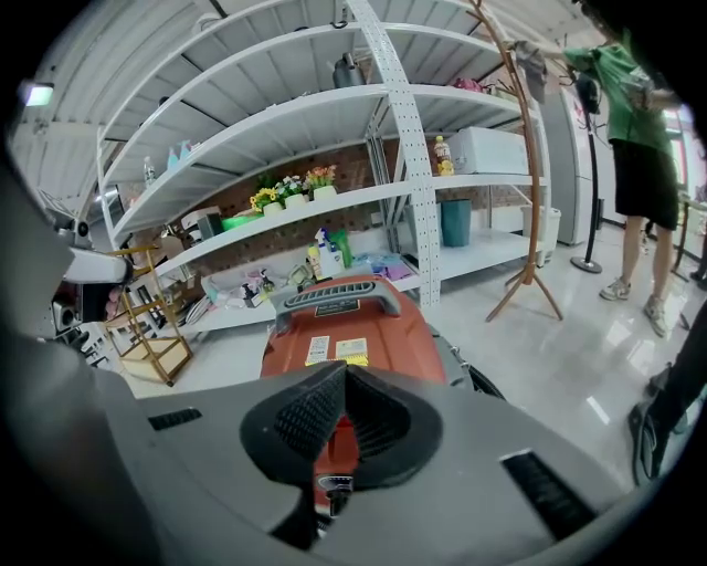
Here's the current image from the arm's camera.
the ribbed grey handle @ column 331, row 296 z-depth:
172 millimetres.
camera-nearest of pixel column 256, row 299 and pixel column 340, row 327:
Pixel column 340, row 327.
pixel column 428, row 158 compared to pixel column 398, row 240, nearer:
Pixel column 428, row 158.
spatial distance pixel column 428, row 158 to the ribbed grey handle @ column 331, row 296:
719 millimetres.
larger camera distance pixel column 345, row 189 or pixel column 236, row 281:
Pixel column 236, row 281.
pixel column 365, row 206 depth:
1231 millimetres.
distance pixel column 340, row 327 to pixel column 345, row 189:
1244 millimetres.
